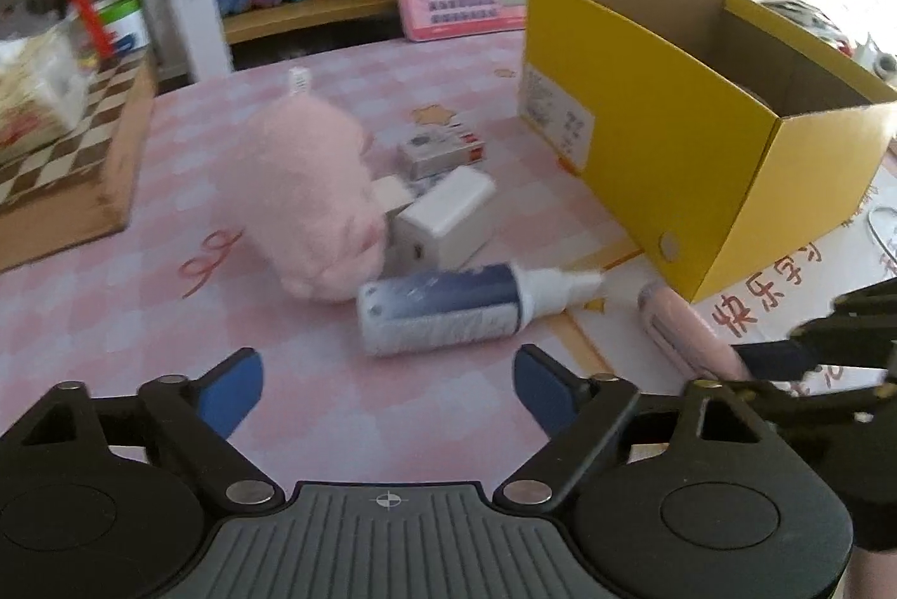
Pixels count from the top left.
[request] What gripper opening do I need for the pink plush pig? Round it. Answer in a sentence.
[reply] The pink plush pig has a width of 0.07 m.
